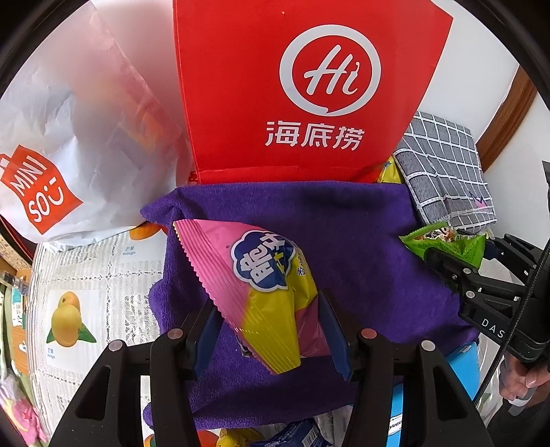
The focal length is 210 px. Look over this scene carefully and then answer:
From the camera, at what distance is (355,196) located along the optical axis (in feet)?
0.741

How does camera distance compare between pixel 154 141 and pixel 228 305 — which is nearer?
pixel 228 305

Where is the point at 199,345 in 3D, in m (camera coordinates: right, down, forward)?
(-0.027, 0.041, 0.071)

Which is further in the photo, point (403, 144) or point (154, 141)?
point (403, 144)

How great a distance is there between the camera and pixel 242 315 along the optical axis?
0.091 meters

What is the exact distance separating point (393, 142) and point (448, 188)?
0.137 metres

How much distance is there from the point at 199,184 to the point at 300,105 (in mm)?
123

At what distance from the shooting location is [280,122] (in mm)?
156

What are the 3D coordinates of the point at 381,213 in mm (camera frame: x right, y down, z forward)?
(138, -32, 238)

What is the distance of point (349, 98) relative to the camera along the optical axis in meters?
0.138

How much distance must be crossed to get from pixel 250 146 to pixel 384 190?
6.63 inches

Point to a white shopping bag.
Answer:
(79, 138)

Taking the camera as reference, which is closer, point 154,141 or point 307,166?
point 154,141

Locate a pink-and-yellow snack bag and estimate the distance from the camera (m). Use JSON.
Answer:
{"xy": [265, 285], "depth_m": 0.097}

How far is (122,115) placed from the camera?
4.35 inches

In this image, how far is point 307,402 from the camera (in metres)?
0.118

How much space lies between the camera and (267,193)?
0.210 m

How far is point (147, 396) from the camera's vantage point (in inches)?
4.73

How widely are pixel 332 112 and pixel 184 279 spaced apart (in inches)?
7.34
